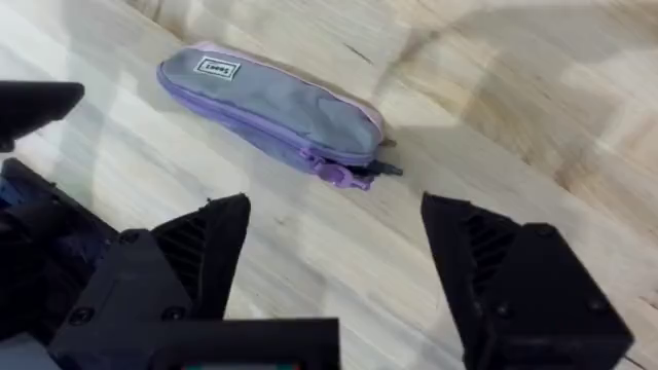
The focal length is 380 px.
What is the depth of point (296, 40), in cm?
37.3
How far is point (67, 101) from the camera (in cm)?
28.1
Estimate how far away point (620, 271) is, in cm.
35.7
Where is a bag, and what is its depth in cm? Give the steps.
Position in the image: (272, 103)
Edge pixels: (161, 62), (376, 156)
Apparent size = sqrt((376 - 161)^2 + (156 - 62)^2) = 235 px
Real size: about 21.8 cm
Depth = focal length * real size / apparent size = 380 * 21.8 / 235 = 35.3 cm
